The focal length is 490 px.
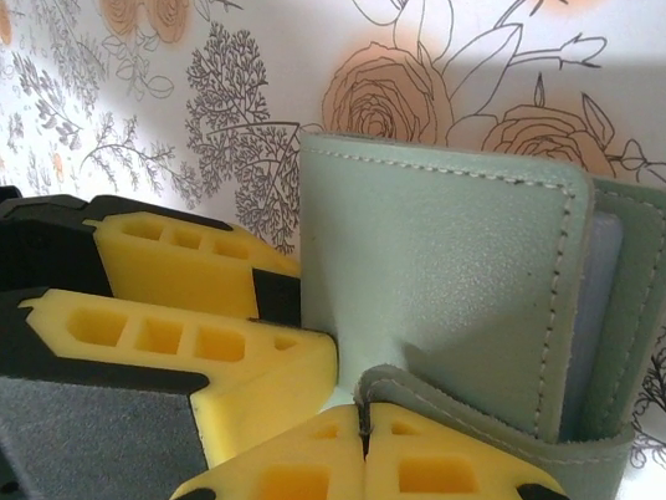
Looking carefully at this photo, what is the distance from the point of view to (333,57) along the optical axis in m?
0.123

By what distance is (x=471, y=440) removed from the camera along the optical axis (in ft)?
0.242

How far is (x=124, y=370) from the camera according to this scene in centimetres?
8.6

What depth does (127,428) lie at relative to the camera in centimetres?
8.6

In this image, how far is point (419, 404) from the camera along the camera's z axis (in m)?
0.084

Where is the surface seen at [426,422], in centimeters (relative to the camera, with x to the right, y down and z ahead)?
(1.6, 2.9, 8.1)

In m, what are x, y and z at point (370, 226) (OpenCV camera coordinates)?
(0.007, -0.005, 0.095)

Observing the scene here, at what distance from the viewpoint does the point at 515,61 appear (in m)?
0.090

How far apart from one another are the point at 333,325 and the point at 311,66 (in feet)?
0.224

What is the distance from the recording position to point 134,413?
0.085 meters

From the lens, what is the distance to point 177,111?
184mm

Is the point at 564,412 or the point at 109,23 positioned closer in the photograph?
the point at 564,412

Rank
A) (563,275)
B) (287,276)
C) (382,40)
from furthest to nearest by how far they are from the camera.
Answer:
1. (287,276)
2. (382,40)
3. (563,275)

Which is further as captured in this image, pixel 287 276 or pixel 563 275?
pixel 287 276

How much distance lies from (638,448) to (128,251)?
0.122 metres

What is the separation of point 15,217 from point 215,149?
0.067 m

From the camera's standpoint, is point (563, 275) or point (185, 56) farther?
point (185, 56)

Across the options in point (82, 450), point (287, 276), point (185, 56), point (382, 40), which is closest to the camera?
point (82, 450)

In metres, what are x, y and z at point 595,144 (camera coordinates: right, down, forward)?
(0.046, -0.019, 0.083)

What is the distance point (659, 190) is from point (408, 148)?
0.041 metres

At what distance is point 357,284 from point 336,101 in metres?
0.051

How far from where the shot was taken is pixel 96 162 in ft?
0.831

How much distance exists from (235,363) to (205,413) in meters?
0.012
